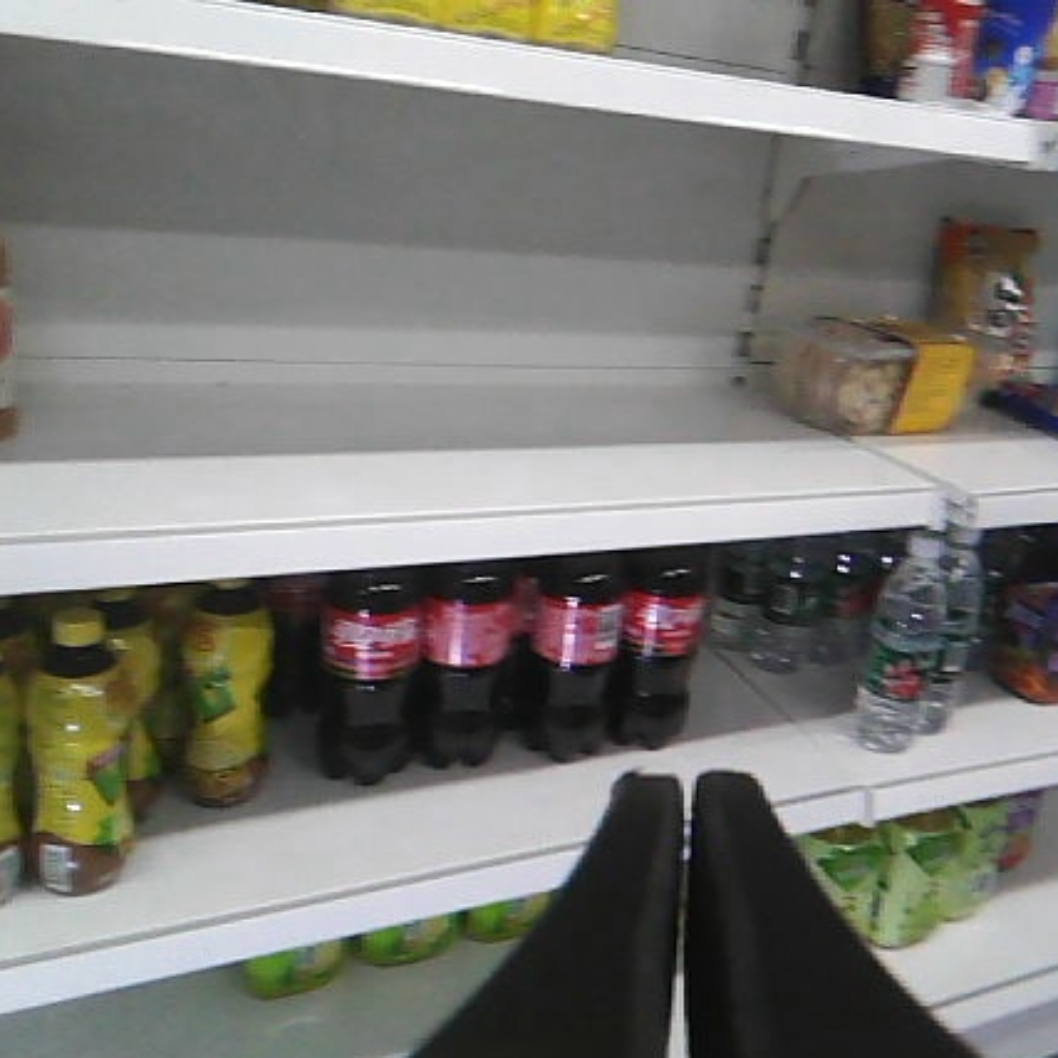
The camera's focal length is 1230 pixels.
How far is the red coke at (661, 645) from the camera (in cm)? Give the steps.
Actual size ≈ 6.7 cm
Edges: (623, 641), (694, 650)
Size in the image = √((694 − 623)² + (650 − 641)²) = 72 px
Depth = focal length × actual size / size in the image = 1230 × 6.7 / 72 = 114.5 cm
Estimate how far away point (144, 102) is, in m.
0.948
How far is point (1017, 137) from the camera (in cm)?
92.8
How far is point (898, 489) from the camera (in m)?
1.028
